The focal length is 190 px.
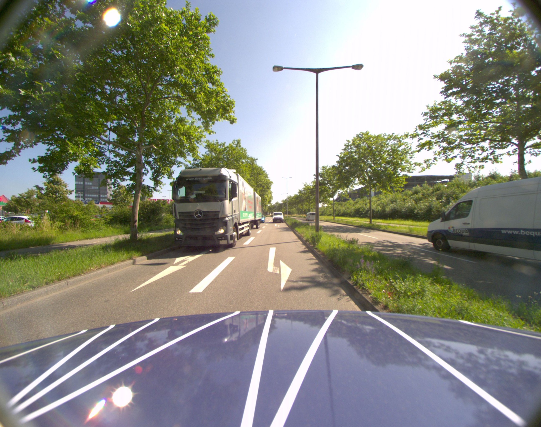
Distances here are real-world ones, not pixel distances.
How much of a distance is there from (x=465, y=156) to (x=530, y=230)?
10216 millimetres

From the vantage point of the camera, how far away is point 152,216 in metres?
21.0

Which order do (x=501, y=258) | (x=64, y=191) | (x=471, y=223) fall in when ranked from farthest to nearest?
(x=64, y=191)
(x=471, y=223)
(x=501, y=258)

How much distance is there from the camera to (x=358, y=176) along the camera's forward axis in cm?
2417

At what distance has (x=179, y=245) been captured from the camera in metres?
7.94

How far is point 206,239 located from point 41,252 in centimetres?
840

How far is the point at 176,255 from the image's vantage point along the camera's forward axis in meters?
8.06

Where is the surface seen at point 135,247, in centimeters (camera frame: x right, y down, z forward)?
(-505, 117, 706)

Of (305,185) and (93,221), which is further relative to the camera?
(305,185)

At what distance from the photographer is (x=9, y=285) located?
158 inches

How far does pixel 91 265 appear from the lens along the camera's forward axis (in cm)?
544

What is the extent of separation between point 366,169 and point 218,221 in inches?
822

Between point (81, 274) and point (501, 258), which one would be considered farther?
point (501, 258)

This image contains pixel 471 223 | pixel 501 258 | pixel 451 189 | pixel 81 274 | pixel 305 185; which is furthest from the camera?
pixel 305 185

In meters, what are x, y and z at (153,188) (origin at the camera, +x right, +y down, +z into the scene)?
(-6.83, -1.58, 10.94)

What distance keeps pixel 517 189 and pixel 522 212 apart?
2.46 ft

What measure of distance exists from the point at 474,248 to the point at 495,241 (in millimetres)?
681

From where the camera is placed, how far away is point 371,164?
70.2ft

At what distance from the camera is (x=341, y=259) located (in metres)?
5.08

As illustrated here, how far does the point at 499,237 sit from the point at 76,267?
40.8 feet

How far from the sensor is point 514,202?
559cm

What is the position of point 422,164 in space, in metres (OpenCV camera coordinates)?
(10.40, -3.51, 13.04)

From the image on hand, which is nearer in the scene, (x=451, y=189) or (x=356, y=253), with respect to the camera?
(x=356, y=253)
